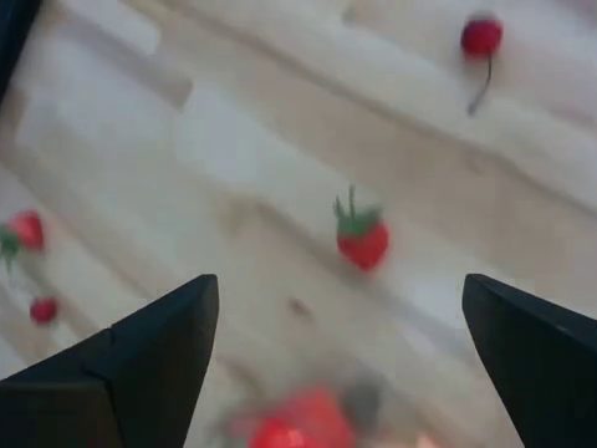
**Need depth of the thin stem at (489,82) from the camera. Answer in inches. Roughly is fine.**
9 in

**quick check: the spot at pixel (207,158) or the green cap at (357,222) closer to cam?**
the green cap at (357,222)

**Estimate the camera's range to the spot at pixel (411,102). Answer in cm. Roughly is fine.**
25 cm

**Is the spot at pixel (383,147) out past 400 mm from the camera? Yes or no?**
no

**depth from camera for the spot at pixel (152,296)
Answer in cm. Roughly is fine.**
33 cm

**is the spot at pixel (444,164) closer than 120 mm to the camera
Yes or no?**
no

